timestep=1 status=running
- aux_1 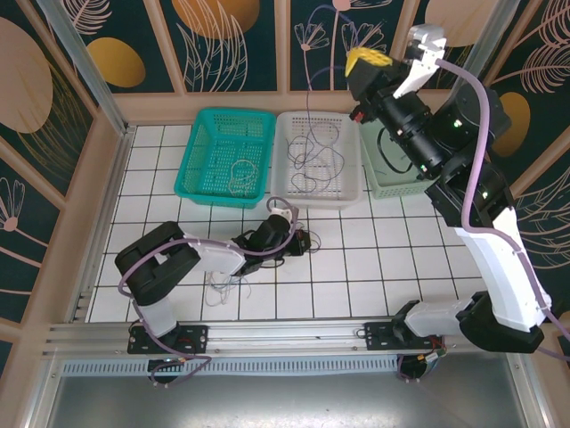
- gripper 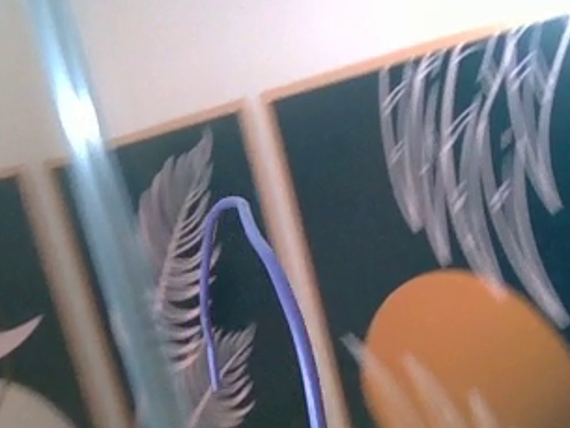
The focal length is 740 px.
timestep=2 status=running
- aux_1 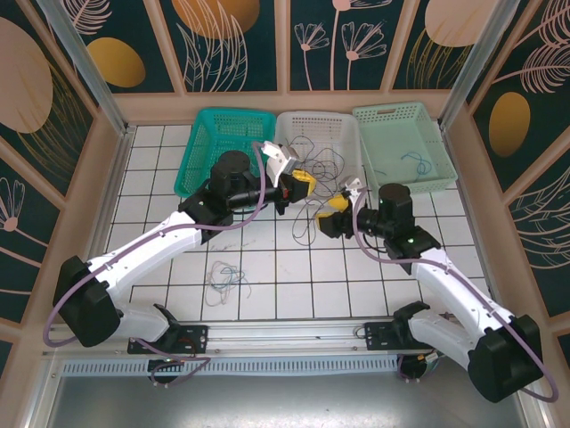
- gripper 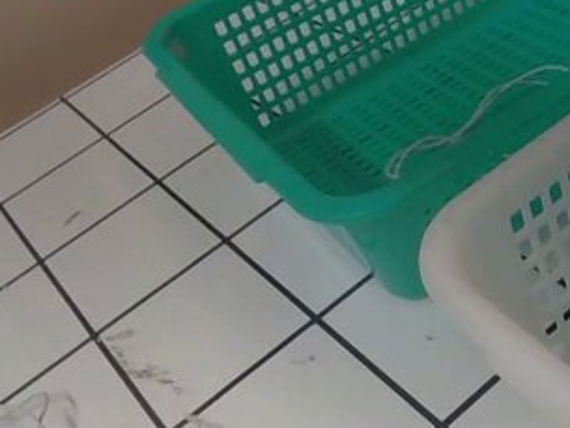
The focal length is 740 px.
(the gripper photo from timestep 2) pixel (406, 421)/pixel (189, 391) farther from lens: pixel (189, 391)
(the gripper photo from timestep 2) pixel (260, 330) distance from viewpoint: 0.408 m
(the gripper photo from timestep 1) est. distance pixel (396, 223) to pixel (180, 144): 0.283 m
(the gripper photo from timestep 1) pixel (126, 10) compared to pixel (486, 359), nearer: pixel (486, 359)
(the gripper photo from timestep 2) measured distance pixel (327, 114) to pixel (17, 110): 0.372 m
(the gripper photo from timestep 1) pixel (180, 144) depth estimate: 0.838 m
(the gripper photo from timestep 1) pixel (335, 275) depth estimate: 0.741 m
